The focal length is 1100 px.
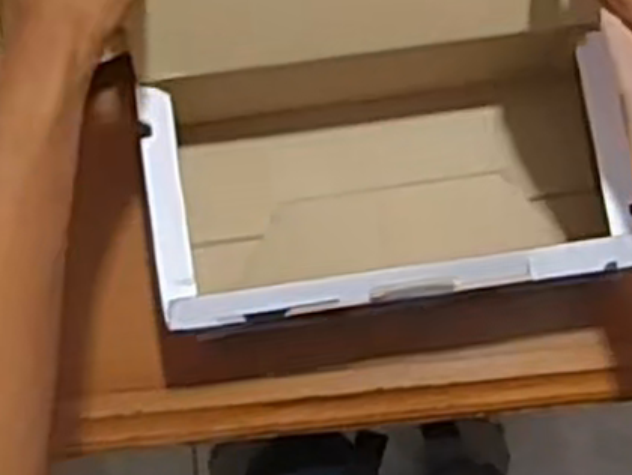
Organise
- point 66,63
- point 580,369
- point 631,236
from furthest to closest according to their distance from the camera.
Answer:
point 580,369 > point 631,236 > point 66,63

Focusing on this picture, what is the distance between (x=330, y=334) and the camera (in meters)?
0.746

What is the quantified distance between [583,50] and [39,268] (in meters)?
0.348

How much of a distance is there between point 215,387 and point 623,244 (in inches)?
11.47

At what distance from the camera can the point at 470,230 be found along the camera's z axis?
737 millimetres

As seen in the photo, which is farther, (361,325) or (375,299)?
(361,325)

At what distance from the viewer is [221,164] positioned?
2.405 ft

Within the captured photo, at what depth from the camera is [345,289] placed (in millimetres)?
627

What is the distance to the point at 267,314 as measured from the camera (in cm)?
62.8

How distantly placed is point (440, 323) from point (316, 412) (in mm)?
101

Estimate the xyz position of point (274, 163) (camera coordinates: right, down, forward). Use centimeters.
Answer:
(-2.7, -5.0, 73.9)

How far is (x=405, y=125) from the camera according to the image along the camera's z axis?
2.411ft

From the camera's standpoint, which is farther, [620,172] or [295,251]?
[295,251]

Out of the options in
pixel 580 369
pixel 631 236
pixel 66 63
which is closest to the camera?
pixel 66 63

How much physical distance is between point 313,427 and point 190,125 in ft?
0.716

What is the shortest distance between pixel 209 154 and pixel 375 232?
0.121m

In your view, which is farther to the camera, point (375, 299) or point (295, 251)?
point (295, 251)

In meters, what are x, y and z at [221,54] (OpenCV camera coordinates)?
(-0.055, -0.109, 0.664)

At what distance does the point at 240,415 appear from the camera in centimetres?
74.7

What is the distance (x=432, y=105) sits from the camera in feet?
2.427

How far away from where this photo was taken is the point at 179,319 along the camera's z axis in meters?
0.632

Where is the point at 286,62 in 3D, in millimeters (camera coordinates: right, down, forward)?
(-17, -107, 675)

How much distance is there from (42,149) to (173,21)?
202mm
